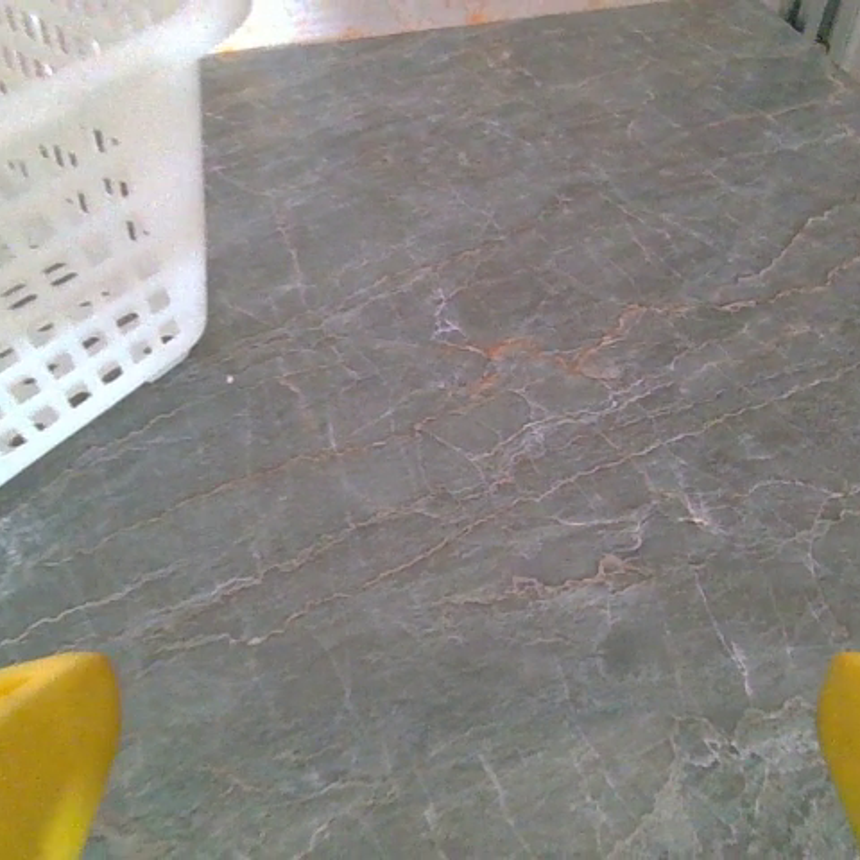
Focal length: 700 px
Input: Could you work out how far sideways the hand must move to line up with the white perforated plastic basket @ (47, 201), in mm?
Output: Left by 92 millimeters
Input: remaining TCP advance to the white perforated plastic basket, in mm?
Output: 89 millimeters
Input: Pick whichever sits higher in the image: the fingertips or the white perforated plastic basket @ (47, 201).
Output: The white perforated plastic basket @ (47, 201)
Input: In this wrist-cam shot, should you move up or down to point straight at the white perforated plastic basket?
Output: Up
